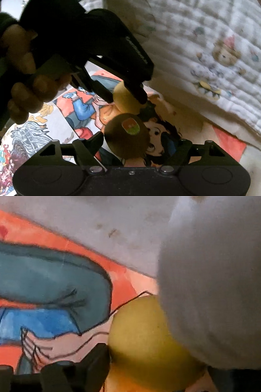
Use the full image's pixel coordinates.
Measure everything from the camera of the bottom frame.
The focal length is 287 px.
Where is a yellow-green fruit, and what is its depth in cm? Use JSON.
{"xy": [148, 341], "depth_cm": 14.3}
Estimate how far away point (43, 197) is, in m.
0.158
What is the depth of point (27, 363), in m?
0.153
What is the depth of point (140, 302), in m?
0.154
